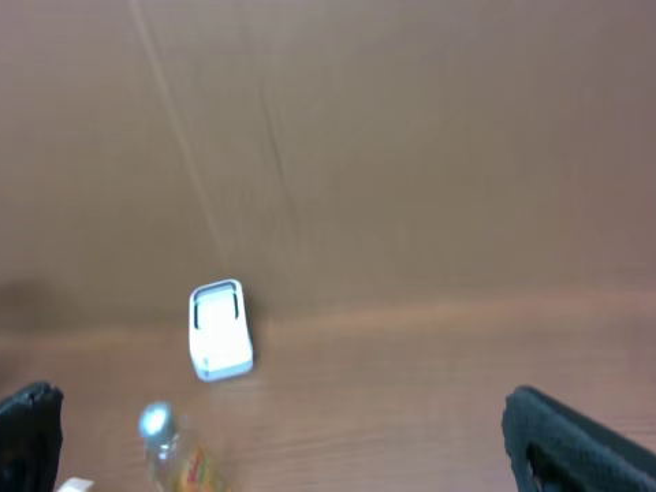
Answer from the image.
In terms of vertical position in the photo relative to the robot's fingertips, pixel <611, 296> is further up.
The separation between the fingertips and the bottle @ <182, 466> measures 0.387 metres.
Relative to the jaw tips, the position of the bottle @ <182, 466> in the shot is lower.
